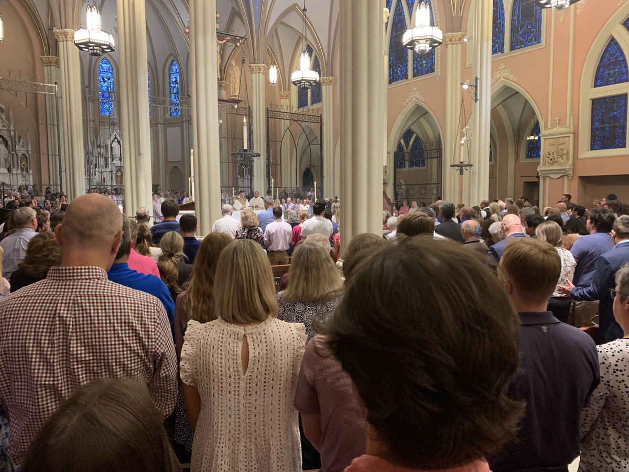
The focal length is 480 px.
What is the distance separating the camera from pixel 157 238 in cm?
587

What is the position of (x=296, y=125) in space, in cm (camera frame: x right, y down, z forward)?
(-96, -600, 2634)

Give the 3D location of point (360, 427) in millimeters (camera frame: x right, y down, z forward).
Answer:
(162, 669, 1694)

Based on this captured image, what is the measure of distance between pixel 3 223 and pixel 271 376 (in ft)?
22.7

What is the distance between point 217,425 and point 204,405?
0.11 m

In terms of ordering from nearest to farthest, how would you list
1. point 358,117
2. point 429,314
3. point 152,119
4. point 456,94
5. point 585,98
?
point 429,314 < point 358,117 < point 585,98 < point 456,94 < point 152,119

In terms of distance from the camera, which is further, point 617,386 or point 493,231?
point 493,231

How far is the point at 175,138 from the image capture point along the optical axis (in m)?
27.9

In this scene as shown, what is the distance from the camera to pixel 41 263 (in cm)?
271

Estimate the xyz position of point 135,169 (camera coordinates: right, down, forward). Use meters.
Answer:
(-3.31, -1.23, 8.95)

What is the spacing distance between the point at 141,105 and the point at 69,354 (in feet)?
26.4

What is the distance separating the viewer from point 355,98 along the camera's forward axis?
4.79 meters

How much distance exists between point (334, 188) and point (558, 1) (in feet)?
41.0

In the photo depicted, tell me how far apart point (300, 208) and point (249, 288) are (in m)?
13.4

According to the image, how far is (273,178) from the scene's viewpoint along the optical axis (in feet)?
83.5

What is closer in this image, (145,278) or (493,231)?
(145,278)

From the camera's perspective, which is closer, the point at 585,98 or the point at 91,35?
the point at 91,35

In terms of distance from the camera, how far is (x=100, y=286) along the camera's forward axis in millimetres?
1707

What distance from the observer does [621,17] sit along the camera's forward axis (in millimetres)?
12836

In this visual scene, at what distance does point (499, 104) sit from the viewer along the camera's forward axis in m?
19.2

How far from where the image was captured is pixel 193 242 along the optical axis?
4941mm

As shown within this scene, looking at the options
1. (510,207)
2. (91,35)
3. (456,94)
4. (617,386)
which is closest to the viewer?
(617,386)

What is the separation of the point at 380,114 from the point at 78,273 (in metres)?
3.74
